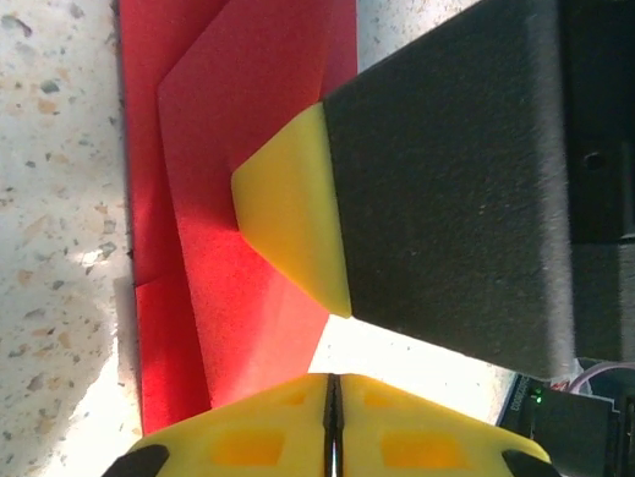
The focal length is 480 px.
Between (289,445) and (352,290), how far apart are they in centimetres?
2.6

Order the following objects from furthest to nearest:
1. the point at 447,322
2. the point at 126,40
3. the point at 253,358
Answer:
the point at 253,358 → the point at 126,40 → the point at 447,322

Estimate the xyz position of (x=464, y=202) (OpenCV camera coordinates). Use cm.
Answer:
(2.1, -0.5, 6.9)

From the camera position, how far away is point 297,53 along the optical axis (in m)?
0.132

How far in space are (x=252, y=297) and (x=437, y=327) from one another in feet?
0.200

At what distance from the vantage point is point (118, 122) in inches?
3.76

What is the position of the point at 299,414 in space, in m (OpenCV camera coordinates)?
(-0.003, 0.027, 0.073)

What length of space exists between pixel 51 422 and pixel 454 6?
0.245m

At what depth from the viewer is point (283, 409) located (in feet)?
0.246

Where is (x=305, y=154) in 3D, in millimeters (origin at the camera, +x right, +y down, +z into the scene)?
(-2, -13, 76)

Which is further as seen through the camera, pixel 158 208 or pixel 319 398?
pixel 158 208

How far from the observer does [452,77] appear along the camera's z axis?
2.56 inches

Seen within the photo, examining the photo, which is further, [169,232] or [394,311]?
[169,232]

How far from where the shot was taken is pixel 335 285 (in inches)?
3.12

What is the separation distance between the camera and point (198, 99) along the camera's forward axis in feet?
0.354

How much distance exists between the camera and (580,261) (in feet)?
0.238

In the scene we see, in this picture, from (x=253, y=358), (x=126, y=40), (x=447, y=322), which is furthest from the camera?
(x=253, y=358)

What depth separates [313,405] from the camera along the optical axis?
7.5 centimetres

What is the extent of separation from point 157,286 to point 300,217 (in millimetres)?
42

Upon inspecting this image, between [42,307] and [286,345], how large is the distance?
2.87 inches

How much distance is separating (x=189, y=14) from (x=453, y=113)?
72mm

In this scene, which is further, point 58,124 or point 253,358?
point 253,358

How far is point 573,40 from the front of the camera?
0.066m
